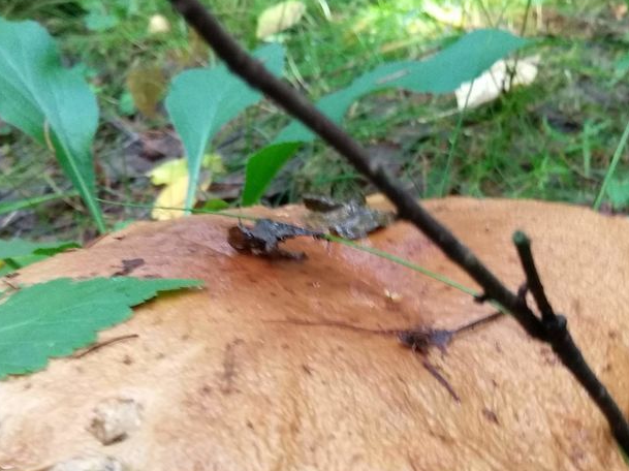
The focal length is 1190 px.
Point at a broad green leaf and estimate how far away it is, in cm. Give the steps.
Position in the image: (382, 80)
Endpoints: (245, 175), (509, 32)
Apparent size = √((509 - 245)² + (175 - 32)²) = 300 px
True size ≈ 9.2 cm
Depth = focal length × true size / apparent size = 1190 × 9.2 / 300 = 36.5 cm
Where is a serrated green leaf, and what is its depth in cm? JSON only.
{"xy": [28, 88], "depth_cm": 40.7}
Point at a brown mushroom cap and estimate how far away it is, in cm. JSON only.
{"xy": [340, 415], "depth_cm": 25.3}
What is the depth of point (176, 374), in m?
0.257
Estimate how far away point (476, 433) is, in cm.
26.2
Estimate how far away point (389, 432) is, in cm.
25.2
